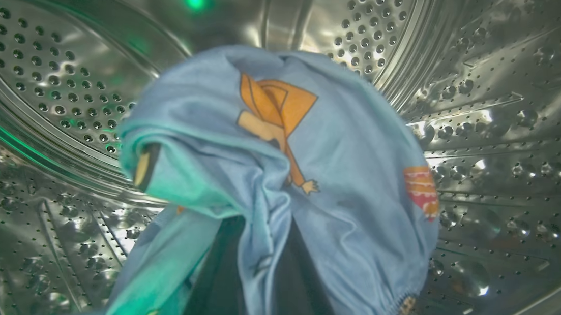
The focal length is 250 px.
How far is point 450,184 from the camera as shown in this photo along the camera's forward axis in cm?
22.1

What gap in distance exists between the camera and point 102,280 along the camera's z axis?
8.10 inches

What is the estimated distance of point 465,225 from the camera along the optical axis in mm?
201

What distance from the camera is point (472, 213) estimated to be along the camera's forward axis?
0.201 m

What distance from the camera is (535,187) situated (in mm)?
173

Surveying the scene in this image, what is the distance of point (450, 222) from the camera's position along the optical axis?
0.210 metres

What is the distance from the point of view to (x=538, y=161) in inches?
6.85

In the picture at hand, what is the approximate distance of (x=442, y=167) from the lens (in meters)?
0.231
